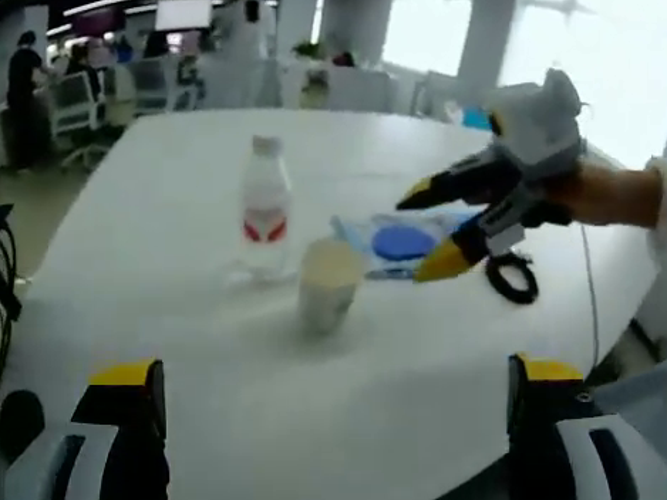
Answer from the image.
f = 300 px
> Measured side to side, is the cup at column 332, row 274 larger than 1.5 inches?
Yep.
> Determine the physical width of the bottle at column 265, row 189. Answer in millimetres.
The bottle at column 265, row 189: about 48 millimetres.
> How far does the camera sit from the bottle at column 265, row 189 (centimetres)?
Roughly 29.0 centimetres.
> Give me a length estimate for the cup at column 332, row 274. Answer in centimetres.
I'd put the cup at column 332, row 274 at 10.0 centimetres.
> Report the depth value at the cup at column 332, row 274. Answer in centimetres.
Roughly 27.7 centimetres from the viewpoint.
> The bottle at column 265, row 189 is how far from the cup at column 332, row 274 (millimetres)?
105 millimetres or so.
